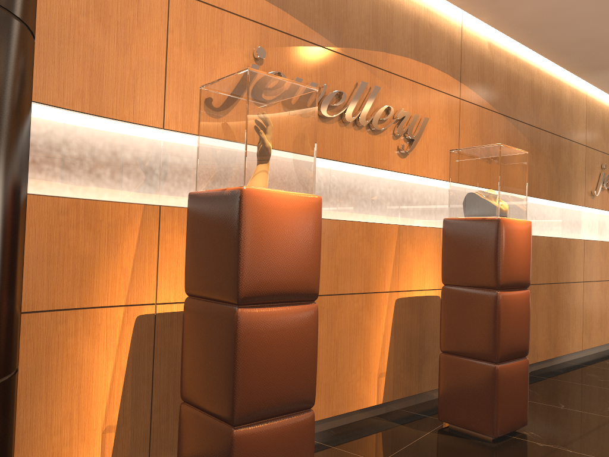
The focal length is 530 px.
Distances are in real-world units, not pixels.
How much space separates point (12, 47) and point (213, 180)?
47.3 inches

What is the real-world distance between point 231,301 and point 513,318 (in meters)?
2.25

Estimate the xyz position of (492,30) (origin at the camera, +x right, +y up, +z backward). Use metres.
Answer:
(1.78, 1.87, -5.00)

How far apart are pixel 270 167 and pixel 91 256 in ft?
3.22

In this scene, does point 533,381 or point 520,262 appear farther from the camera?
point 533,381

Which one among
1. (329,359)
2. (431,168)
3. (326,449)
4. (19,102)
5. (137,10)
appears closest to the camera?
(19,102)

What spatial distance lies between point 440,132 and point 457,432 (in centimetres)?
235

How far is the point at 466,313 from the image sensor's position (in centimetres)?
366

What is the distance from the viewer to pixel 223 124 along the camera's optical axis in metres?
2.32

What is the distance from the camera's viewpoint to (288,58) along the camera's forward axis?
3344 millimetres

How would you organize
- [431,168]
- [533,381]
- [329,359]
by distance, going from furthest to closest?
[533,381], [431,168], [329,359]

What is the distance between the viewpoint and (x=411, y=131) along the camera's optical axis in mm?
4114

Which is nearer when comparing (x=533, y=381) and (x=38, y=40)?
(x=38, y=40)

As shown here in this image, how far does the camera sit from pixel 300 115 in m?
2.39

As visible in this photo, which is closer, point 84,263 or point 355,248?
point 84,263

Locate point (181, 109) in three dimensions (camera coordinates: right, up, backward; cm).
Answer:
(-66, 64, -285)

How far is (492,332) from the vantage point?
3.52 metres

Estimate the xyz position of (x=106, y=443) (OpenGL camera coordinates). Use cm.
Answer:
(-96, -105, -257)

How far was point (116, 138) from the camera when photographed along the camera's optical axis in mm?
2605

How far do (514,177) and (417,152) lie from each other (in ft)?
2.68

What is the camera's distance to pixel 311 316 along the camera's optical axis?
7.81 feet

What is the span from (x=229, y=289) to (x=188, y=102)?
1.22 metres

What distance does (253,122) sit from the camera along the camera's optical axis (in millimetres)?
2211
